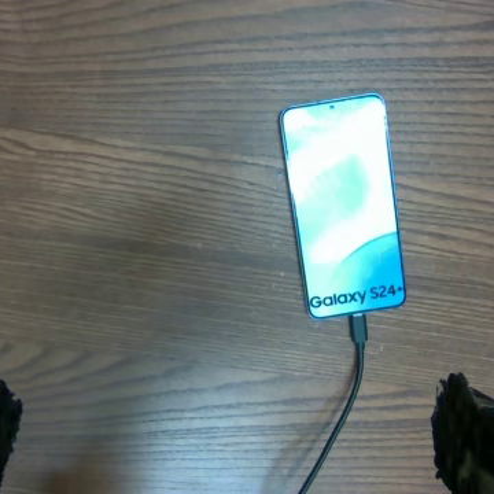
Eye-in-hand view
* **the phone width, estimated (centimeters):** 7.5
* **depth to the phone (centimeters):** 31.9
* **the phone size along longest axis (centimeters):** 15.7
